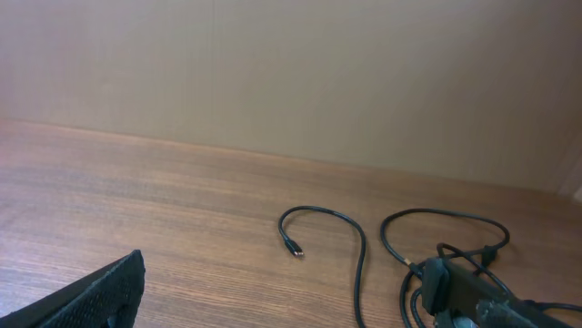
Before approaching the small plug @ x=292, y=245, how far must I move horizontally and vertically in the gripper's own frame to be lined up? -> right by 0.4 centimeters; down by 18.2 centimeters
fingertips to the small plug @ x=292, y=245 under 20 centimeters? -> no
